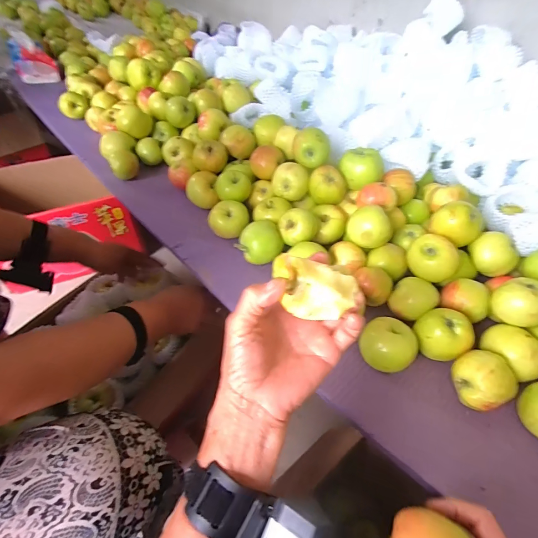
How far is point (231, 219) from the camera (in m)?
0.517
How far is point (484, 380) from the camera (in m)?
0.353
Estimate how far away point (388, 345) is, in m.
0.379
